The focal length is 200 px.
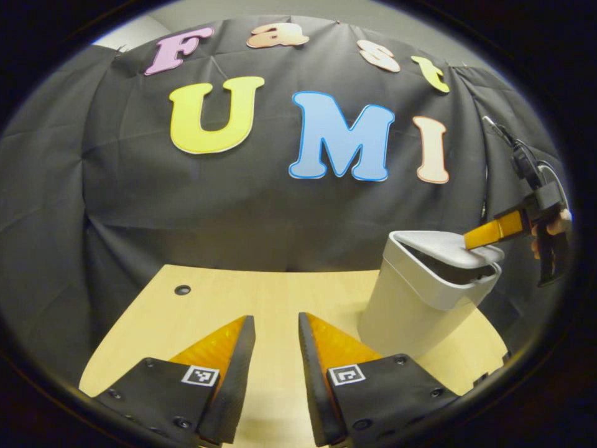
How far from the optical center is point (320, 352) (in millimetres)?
87

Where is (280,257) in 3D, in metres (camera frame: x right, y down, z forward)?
(-0.064, 0.136, 0.693)

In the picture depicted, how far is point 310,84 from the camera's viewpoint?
50.0cm

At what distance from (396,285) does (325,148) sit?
0.479 m

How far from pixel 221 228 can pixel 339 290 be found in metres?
0.472

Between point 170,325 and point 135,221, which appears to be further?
point 135,221

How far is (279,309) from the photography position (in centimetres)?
53.5

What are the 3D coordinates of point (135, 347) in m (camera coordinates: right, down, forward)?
(-0.380, 0.346, 0.266)

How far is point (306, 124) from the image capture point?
545 millimetres

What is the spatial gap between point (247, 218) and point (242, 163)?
19.9 centimetres

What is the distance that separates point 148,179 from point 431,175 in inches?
41.04

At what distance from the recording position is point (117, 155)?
457 millimetres

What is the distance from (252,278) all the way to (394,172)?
667 mm

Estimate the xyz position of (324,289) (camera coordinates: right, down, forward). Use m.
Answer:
(0.095, 0.255, 0.650)

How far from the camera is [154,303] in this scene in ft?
1.458

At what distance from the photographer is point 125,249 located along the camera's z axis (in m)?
0.586

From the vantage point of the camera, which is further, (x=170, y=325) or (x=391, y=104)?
(x=391, y=104)

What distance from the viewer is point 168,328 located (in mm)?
369

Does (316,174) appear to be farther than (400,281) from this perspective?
Yes

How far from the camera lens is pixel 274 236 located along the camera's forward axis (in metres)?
0.661

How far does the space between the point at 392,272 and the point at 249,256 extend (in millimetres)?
482
